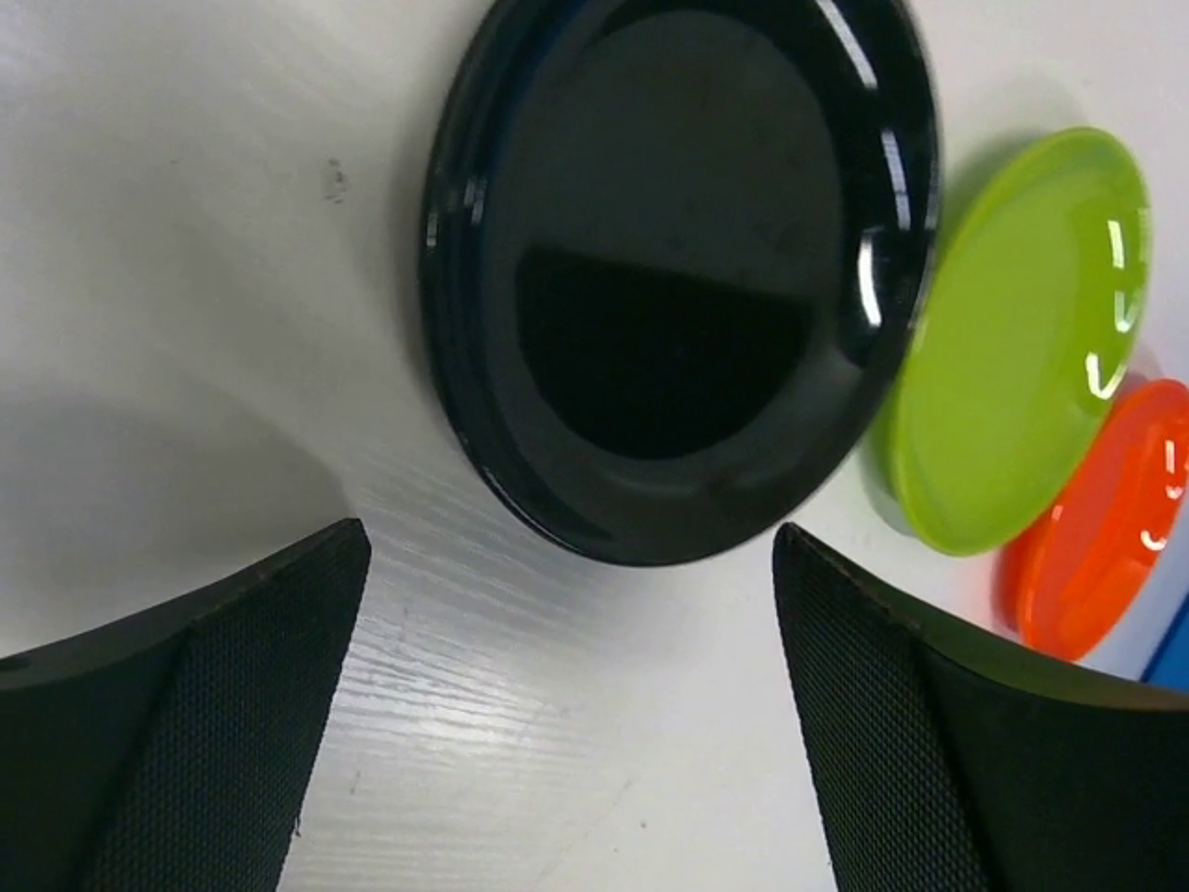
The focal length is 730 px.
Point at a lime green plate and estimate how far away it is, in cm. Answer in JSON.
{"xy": [1009, 381], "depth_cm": 27.4}
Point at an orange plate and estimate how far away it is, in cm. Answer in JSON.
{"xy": [1074, 571], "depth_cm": 37.0}
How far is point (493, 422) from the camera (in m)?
0.145
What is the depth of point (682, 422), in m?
0.183
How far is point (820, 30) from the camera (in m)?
0.164
